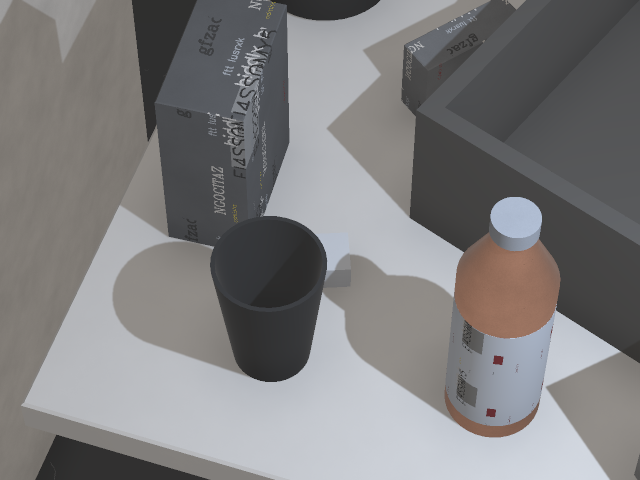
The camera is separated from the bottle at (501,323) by one hundred nineteen centimetres.
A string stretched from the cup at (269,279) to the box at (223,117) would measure twelve centimetres.
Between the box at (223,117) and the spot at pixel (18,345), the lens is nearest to the box at (223,117).
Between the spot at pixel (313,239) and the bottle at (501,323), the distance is fifteen centimetres.
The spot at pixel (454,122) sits one hundred thirty centimetres from the camera.
